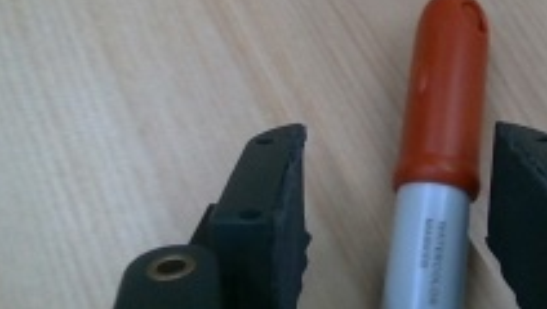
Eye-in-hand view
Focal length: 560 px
1. what is distance of the red-capped marker at column 437, row 96 to the camera
Reply in plain English.
105 millimetres, roughly.
2. How far away does pixel column 184, row 168 sit from the point where this was shot? Reply in plain English.
Approximately 124 millimetres.
3. How far is pixel column 184, row 168 located from pixel column 331, row 276? Reply in plain English.
Best guess: 39 millimetres.
4. Compute the norm of the vector from pixel column 207, row 73 to pixel column 439, row 29. Reply in plain English.
That's roughly 54 millimetres.
5. How far into the scene is pixel column 359, row 137, counting from the camera? Reply in plain English.
About 123 millimetres.
6. Tell me the distance from the viewpoint to pixel column 439, row 29. Reply in plain English.
Roughly 113 millimetres.
7. Between the red-capped marker at column 437, row 96 and pixel column 359, row 19, what's the distance? Reply in plain English.
About 38 millimetres, straight-line.
8. What distance separates pixel column 207, row 73 from the camera? Reply in plain English.
Its depth is about 133 millimetres.
